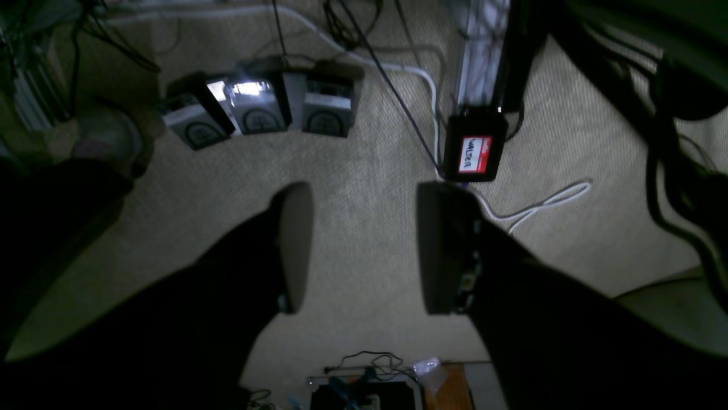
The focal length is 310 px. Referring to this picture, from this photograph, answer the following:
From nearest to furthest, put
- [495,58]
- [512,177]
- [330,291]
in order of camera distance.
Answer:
[495,58] → [512,177] → [330,291]

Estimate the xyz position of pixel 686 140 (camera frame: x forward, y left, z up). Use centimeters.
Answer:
(55.4, -57.9, 12.4)

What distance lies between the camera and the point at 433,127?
1.831ft

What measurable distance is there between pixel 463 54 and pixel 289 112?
0.302m

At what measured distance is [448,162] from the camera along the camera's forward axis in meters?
0.540

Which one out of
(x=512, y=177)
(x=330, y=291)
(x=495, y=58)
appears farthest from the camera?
(x=330, y=291)

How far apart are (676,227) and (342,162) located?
755mm

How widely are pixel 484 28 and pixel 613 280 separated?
29.96 inches

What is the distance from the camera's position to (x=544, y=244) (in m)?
0.745

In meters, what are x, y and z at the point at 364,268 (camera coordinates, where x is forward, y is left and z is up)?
(0.809, 0.014, -0.157)

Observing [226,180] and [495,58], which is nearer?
[495,58]

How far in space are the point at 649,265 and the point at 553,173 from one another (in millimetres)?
421

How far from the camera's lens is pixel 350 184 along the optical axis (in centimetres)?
64.7

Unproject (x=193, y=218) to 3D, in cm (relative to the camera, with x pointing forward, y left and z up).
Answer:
(73.0, 41.8, -2.4)

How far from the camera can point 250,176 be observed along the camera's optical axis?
0.646m

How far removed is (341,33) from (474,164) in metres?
0.300

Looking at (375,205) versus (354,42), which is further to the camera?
(375,205)

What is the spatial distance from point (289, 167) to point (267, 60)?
204 millimetres

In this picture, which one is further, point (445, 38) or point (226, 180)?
point (226, 180)

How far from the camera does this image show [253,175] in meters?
0.644

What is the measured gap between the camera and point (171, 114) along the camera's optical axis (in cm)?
54.0

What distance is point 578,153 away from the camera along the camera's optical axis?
58.5 centimetres

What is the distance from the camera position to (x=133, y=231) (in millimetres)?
765
